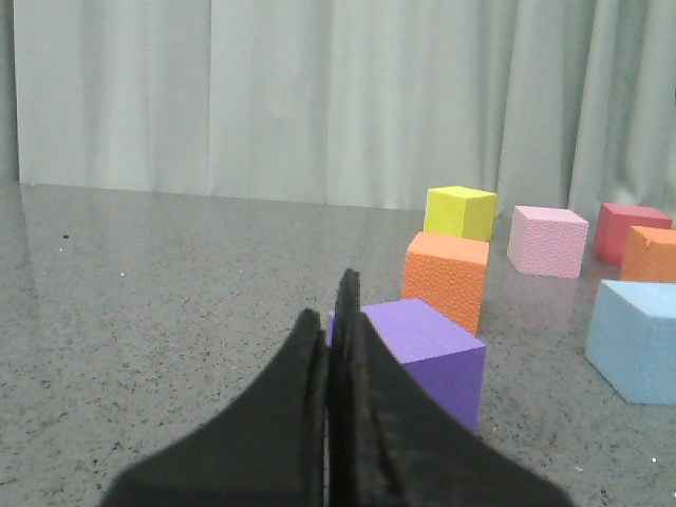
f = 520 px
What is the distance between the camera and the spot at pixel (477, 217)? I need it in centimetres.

approximately 62.6 centimetres

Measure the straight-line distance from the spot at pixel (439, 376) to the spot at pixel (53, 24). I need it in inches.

approximately 30.1 inches

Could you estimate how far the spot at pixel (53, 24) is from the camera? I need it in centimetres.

approximately 74.5 centimetres

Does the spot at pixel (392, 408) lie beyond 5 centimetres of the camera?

yep

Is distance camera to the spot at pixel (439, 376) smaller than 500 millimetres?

yep

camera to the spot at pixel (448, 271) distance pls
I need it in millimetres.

approximately 385 millimetres

